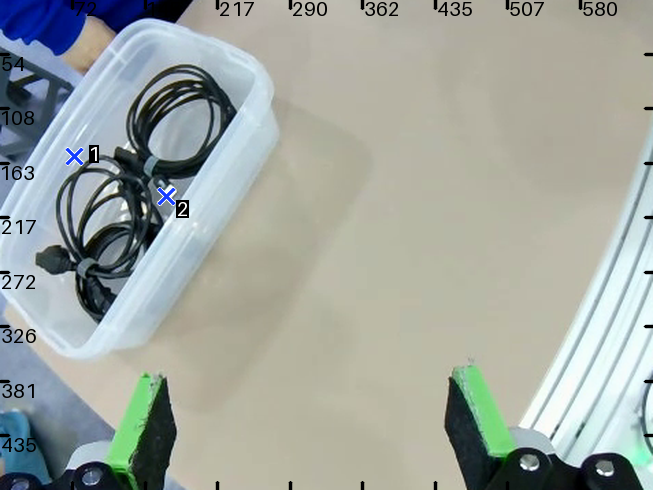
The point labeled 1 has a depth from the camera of 51.0 centimeters.
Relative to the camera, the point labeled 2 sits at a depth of 49.0 centimeters.
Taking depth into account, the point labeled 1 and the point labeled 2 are 13.4 centimeters apart.
